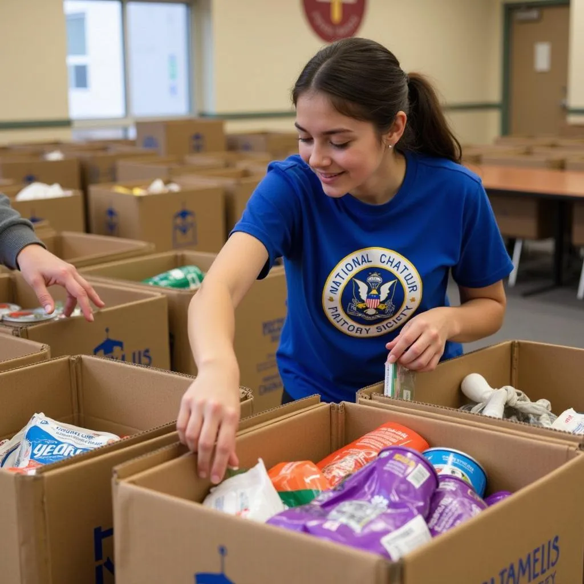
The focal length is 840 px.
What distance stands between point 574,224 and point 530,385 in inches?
133

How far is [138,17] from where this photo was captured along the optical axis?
7777 mm

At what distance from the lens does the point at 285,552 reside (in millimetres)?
721

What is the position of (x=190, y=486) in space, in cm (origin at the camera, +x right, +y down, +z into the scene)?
(-11, 22, 93)

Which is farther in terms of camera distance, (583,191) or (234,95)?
(234,95)

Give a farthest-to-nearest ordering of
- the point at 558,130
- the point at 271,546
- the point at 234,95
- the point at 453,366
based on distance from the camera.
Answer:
the point at 558,130 → the point at 234,95 → the point at 453,366 → the point at 271,546

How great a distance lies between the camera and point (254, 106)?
855cm

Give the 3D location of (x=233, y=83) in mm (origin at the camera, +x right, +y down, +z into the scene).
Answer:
(-581, -2071, 8336)

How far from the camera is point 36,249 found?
1.61 metres

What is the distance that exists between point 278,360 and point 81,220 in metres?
1.82

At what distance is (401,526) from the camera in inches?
30.5

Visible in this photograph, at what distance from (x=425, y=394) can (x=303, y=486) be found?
41cm

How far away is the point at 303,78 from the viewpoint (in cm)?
129

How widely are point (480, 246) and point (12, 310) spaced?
1068 mm

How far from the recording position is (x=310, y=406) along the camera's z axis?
1.13m

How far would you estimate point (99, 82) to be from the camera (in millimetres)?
7621

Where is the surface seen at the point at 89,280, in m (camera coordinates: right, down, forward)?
(-0.50, -0.03, 2.05)

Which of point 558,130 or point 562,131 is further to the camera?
point 558,130

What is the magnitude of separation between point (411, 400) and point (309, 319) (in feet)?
0.84

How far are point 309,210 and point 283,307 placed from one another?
919 mm

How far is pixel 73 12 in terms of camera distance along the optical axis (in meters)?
7.27

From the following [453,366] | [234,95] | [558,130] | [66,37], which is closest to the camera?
[453,366]

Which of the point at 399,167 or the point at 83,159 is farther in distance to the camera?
the point at 83,159
